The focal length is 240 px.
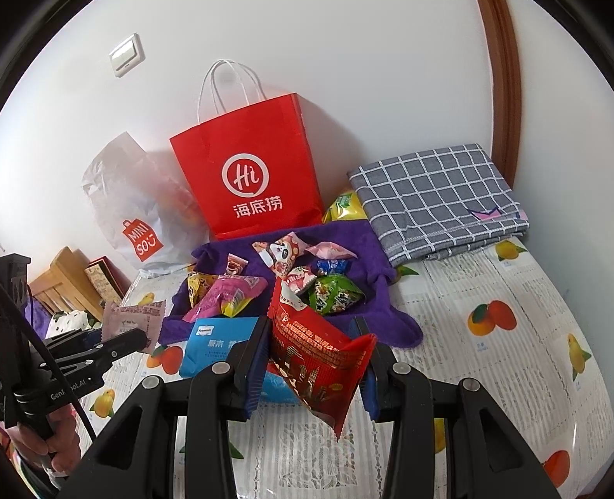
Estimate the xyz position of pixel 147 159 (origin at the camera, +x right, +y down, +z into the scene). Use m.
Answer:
(-0.323, -0.186, 0.382)

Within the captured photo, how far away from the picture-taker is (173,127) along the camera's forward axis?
0.414m

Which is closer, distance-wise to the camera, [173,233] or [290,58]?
[290,58]

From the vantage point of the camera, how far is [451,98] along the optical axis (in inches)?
14.59

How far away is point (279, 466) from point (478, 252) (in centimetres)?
42.6

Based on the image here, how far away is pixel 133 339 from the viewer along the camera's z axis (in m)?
0.153

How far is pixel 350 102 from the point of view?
404mm

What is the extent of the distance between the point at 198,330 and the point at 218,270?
7.54 inches

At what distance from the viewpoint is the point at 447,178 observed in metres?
0.415

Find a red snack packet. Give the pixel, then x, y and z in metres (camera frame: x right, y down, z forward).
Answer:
(318, 355), at (0.004, 0.039, 0.083)

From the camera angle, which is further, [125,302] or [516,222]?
[125,302]

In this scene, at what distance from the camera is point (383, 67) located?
0.350 meters

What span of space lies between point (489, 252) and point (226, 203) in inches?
19.21

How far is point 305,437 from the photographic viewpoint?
0.194m

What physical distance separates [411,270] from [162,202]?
0.465 meters

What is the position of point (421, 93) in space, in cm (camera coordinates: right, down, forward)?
(23.2, -32.7, 37.6)

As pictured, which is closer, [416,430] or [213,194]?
[416,430]

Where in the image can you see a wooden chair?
[62, 285]

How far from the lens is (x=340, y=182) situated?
20.13 inches
